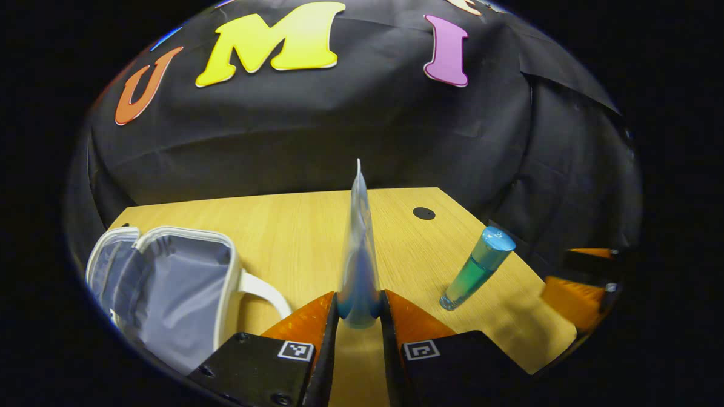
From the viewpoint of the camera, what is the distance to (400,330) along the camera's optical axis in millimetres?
80

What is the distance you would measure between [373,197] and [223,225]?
359mm

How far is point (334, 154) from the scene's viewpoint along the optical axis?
438mm

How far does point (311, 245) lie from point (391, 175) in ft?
1.011

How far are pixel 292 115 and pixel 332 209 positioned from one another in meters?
0.254

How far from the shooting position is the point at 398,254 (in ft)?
1.018

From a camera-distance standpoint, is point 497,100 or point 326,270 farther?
point 497,100

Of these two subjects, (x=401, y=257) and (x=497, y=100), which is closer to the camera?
(x=401, y=257)

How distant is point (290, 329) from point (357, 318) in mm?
49

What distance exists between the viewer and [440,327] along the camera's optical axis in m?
0.077

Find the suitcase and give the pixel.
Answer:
[171, 287]

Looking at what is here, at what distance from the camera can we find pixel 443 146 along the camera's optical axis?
0.497 meters

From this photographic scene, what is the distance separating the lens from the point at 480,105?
43.9cm

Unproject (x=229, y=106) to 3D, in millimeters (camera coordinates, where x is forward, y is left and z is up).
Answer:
(301, 291, 246)

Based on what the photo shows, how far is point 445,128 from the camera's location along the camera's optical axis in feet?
1.534

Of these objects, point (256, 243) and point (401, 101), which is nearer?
point (256, 243)

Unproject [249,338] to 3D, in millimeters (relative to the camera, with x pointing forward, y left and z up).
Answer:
(57, 52, -70)

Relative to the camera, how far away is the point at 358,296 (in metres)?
0.108
